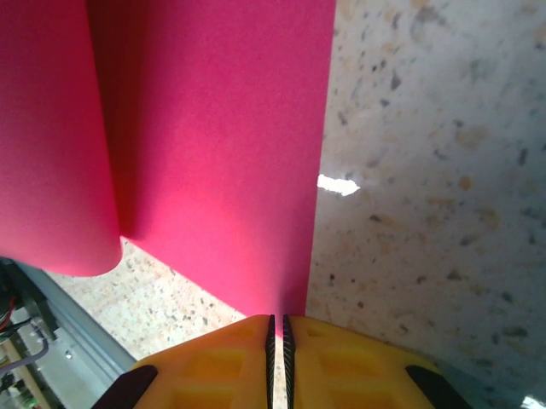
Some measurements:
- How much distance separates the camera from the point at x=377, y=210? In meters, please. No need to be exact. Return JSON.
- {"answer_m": 0.06}
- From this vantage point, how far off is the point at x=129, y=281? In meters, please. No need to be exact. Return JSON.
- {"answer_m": 0.16}
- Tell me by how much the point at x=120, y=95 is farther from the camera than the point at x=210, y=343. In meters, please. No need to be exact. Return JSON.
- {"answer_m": 0.03}
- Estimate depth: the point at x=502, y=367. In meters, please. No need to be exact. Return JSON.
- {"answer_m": 0.06}
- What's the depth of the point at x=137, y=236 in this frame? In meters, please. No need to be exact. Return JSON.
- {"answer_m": 0.13}
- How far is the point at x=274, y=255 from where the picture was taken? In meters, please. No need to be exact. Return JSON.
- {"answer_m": 0.08}
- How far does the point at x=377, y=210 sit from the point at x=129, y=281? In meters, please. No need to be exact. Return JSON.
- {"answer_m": 0.14}
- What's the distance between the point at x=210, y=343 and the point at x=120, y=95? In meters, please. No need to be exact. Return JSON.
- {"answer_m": 0.08}
